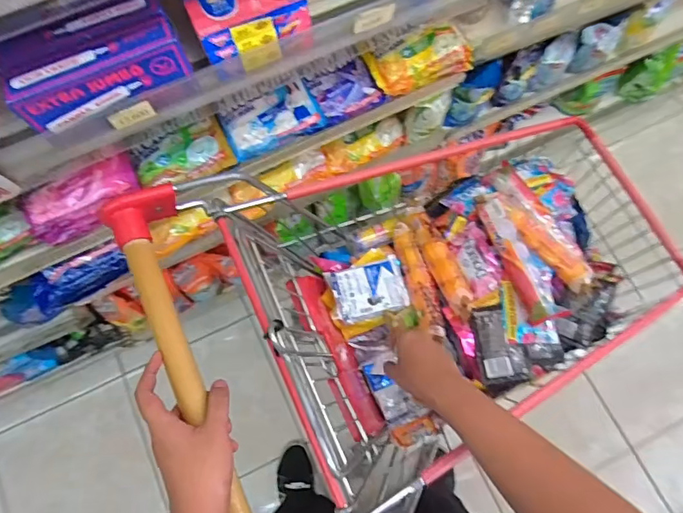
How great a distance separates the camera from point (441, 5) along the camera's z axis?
0.668 metres

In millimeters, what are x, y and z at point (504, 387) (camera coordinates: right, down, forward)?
(228, 183, 660)

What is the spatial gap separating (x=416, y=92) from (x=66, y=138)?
0.564m

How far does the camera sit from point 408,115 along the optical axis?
102.7 cm

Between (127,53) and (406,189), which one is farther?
(406,189)

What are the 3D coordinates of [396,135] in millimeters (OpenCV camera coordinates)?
(121, -267, 1035)

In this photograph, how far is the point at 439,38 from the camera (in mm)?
817

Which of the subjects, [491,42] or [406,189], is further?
[406,189]

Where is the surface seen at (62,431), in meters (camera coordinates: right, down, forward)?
(-0.838, 0.526, 1.414)

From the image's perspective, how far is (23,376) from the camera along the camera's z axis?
1226 mm

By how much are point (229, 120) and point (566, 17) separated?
25.12 inches

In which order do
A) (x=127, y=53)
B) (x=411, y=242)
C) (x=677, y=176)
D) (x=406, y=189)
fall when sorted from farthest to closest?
(x=677, y=176)
(x=406, y=189)
(x=411, y=242)
(x=127, y=53)

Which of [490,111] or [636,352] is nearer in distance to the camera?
[490,111]

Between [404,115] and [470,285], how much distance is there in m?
0.473

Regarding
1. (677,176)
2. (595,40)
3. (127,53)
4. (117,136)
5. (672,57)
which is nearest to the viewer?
(127,53)

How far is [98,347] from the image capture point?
1298mm

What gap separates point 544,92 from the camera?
1.115 m

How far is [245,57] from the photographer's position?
0.603 meters

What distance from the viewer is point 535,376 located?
0.654m

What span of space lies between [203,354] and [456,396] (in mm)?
1193

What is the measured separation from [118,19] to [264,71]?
0.185 m

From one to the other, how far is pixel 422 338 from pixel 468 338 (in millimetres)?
180

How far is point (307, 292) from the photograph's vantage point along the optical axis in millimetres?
712
